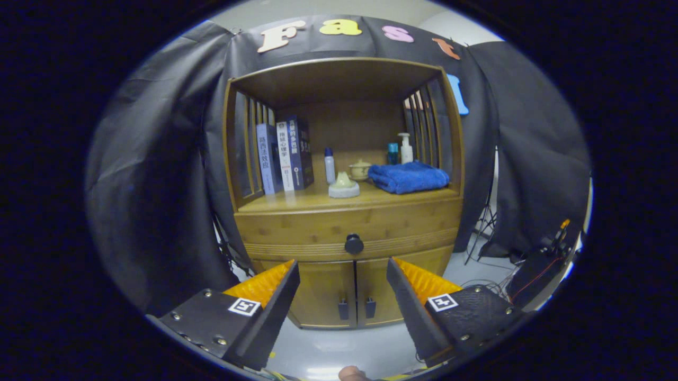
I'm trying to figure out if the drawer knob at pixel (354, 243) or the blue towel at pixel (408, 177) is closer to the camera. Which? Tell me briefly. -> The drawer knob, it seems.
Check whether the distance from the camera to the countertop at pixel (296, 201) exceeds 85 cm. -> no
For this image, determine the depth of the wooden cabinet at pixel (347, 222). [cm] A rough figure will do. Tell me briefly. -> It's about 35 cm away.
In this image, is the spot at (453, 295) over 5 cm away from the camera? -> yes
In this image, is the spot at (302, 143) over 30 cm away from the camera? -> yes
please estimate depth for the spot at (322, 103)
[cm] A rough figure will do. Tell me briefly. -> I'd say 61 cm.
